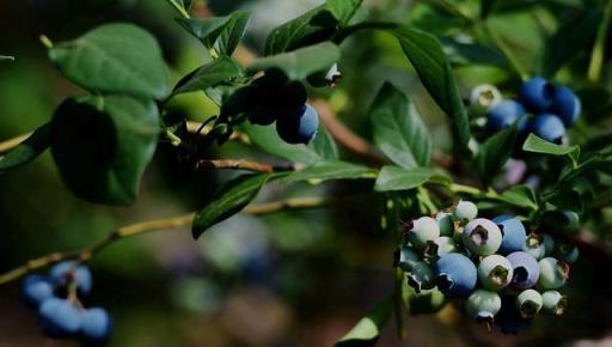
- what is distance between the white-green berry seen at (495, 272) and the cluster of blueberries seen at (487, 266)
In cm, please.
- 0.3 cm
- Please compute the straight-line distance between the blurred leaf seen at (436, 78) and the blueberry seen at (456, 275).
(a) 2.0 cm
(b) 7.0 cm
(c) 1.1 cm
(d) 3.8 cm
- b
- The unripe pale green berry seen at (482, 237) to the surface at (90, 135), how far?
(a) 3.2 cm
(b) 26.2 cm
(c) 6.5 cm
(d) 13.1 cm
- d
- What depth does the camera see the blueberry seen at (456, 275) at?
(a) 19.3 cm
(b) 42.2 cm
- b
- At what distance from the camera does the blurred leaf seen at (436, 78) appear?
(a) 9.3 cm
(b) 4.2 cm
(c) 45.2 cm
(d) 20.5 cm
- c
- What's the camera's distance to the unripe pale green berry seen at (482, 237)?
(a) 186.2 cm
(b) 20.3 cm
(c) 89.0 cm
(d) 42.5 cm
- d
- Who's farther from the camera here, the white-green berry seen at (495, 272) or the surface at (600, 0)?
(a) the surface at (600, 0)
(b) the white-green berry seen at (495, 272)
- a
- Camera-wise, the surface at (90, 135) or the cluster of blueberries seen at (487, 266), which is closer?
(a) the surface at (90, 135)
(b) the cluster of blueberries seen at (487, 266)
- a
